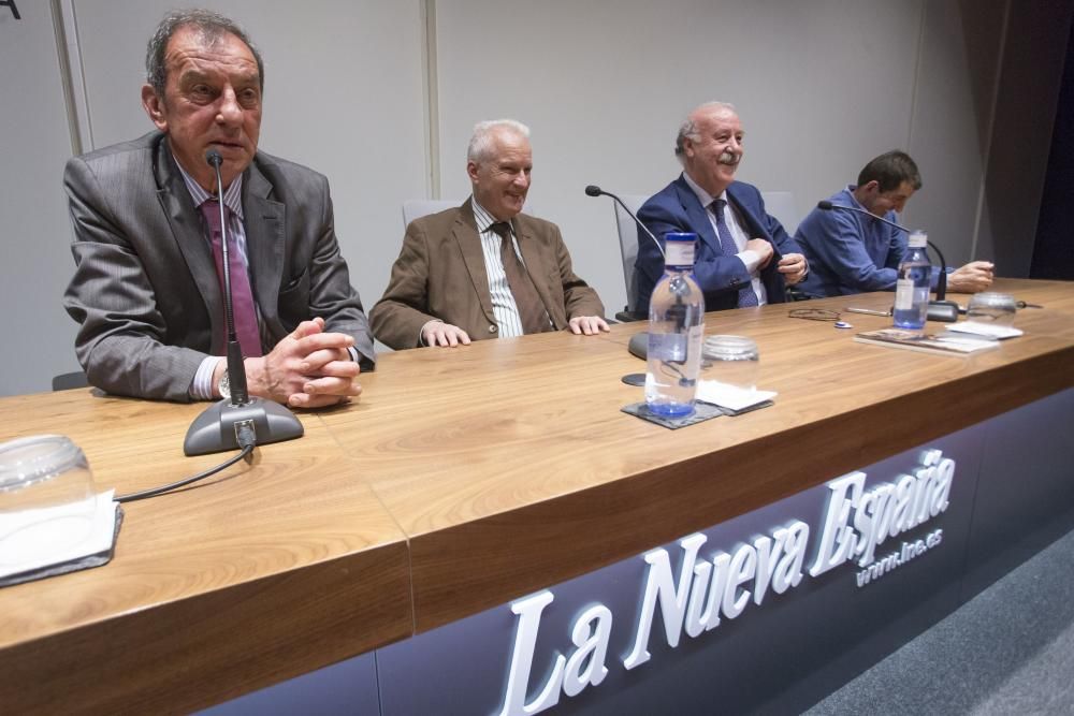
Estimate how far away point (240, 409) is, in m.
0.74
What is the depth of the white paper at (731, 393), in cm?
94.1
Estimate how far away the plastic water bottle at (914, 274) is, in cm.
149.1
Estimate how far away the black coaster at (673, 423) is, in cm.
86.4
